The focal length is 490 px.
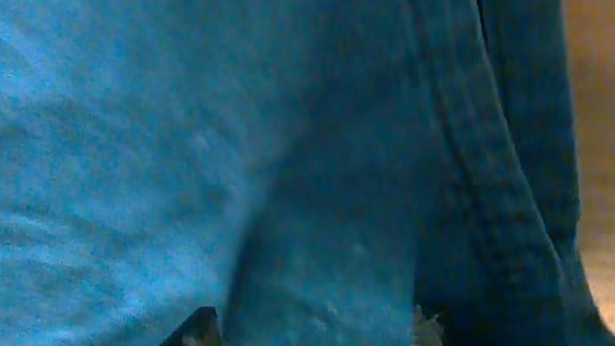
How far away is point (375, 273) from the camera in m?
0.102

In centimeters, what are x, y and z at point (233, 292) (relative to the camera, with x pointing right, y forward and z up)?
(-1.6, 10.7, -2.6)

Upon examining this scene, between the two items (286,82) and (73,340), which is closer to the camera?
(286,82)

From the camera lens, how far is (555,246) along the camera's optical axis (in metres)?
0.095

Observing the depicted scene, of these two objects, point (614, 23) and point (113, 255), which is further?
point (113, 255)

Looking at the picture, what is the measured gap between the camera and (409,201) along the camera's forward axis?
3.81 inches

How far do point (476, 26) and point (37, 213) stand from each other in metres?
0.098

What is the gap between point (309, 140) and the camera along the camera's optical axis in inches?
3.77

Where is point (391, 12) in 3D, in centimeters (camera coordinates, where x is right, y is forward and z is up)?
(1.5, 8.7, 2.8)

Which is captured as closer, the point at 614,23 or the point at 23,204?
the point at 614,23

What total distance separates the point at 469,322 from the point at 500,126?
4.1 cm

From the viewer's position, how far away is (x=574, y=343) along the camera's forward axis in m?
0.099

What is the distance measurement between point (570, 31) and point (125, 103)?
85 millimetres

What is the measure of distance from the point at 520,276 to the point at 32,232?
0.104 meters

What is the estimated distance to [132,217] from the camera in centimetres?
10.6

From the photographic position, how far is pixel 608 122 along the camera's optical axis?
0.299ft

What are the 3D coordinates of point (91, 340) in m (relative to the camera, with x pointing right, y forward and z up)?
(-0.050, 0.115, -0.039)

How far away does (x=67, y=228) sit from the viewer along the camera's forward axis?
0.355ft

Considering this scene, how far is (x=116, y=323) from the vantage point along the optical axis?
11.3cm

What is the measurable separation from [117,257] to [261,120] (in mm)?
45
